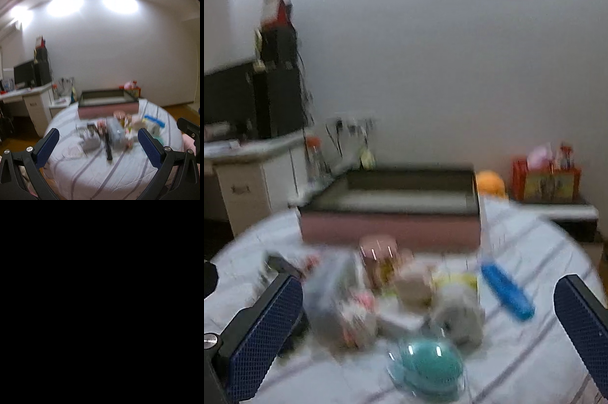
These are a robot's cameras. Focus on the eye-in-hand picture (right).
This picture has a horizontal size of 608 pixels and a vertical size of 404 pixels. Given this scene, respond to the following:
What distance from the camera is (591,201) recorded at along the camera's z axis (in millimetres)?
1510

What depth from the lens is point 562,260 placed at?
14.55 inches

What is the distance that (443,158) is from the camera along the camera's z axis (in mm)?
1584

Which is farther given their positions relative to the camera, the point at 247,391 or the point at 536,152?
the point at 536,152

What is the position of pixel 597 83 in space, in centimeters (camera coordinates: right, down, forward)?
(101.0, -62.8, 127.3)

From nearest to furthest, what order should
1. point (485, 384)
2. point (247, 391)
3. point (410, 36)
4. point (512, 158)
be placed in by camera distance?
point (247, 391) → point (485, 384) → point (410, 36) → point (512, 158)

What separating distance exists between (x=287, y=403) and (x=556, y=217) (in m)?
1.264

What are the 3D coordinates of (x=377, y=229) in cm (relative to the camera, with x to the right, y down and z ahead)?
(-4.1, 4.0, 43.8)

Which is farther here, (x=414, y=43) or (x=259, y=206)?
(x=414, y=43)

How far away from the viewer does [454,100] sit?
1.460 m

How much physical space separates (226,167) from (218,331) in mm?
1173

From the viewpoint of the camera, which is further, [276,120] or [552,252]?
[276,120]

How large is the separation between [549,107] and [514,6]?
0.561 metres

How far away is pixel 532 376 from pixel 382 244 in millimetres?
221

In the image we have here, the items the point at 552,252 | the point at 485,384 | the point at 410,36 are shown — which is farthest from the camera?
the point at 410,36

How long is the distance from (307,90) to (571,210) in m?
1.527

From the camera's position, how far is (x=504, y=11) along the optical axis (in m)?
1.242

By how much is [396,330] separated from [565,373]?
0.163 meters

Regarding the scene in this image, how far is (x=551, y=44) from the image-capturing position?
1256 mm

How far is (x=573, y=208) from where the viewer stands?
4.087 feet

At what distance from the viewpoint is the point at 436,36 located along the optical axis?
135.5 centimetres

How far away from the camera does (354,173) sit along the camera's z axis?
0.661 m

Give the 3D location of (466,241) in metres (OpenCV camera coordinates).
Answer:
(0.085, 0.056, 0.420)
